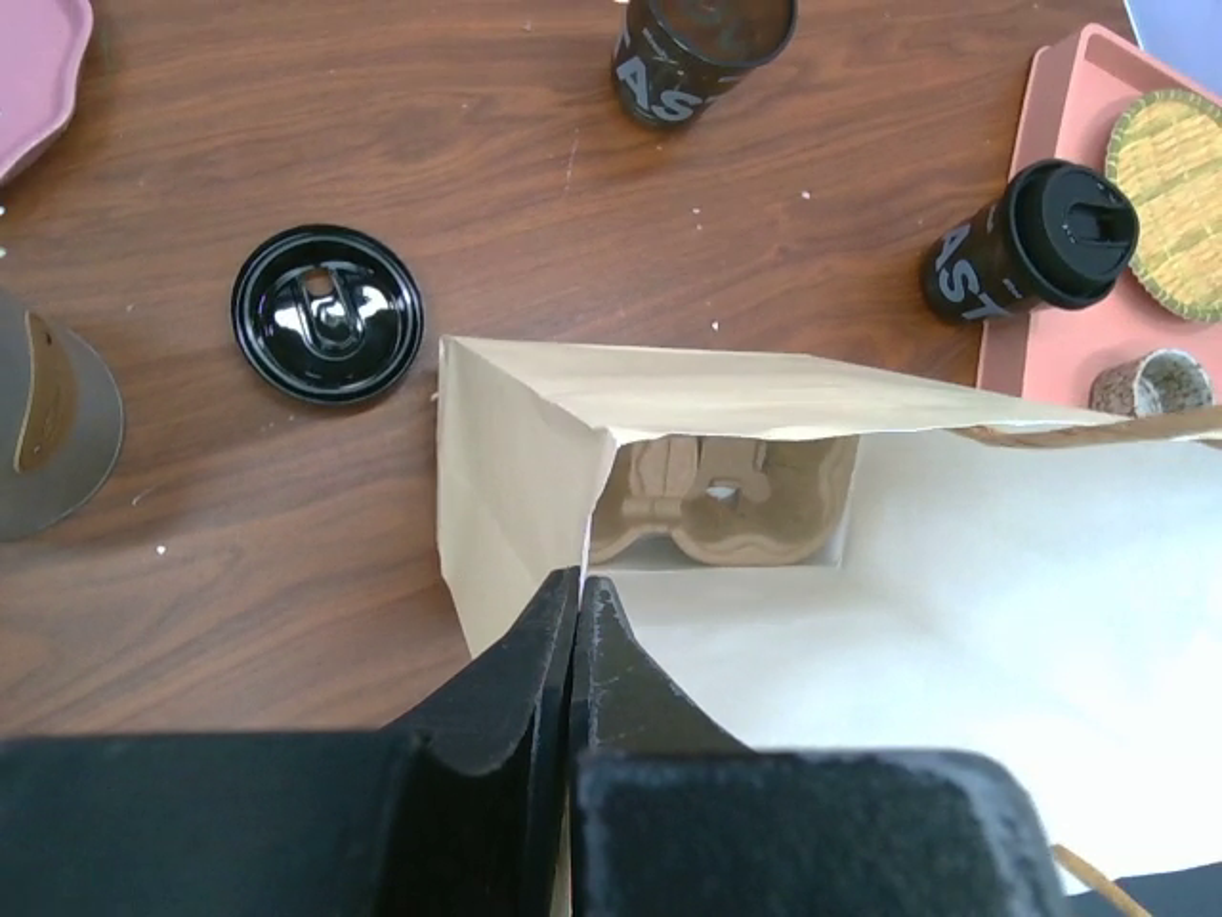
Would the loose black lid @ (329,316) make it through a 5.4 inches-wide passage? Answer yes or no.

Yes.

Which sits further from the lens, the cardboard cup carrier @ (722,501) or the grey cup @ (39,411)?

It's the cardboard cup carrier.

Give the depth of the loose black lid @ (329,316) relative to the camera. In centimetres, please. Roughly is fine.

38 centimetres or so.

